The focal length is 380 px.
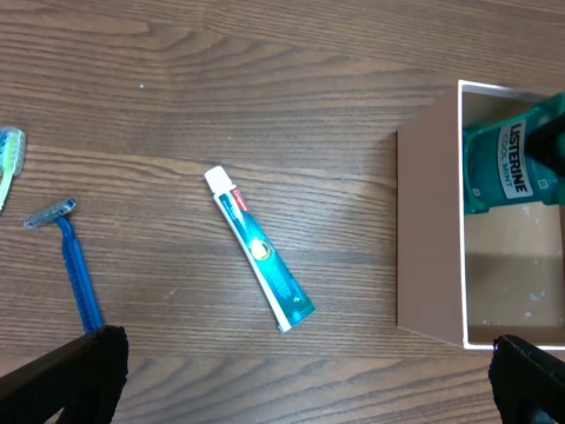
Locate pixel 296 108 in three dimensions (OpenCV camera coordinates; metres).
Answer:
(0.013, -0.095, 0.352)

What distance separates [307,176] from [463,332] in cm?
17.9

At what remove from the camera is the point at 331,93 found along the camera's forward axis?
360 mm

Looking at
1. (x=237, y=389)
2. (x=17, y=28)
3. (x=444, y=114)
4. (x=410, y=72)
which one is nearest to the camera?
(x=444, y=114)

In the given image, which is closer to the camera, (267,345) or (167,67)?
(267,345)

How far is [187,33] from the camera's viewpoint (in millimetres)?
349

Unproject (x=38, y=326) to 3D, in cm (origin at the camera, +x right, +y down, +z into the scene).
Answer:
(-18.1, 8.5, 29.4)

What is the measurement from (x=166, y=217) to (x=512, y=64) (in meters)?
0.390

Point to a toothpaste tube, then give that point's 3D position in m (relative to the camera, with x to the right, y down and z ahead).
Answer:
(261, 249), at (-0.016, 0.030, 0.308)

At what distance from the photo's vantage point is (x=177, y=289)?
1.025 feet

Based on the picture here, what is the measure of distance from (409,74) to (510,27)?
0.476ft

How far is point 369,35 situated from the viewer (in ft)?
1.235

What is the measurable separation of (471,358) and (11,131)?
1.403ft

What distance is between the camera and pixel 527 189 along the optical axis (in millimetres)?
258

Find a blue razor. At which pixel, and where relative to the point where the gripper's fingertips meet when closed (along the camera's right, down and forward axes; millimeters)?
[73,259], offset (-162, 2, 202)

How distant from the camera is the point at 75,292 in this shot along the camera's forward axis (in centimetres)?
29.4

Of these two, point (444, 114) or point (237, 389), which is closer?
point (444, 114)

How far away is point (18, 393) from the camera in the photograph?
2.53 inches

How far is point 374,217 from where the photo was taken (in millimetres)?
346
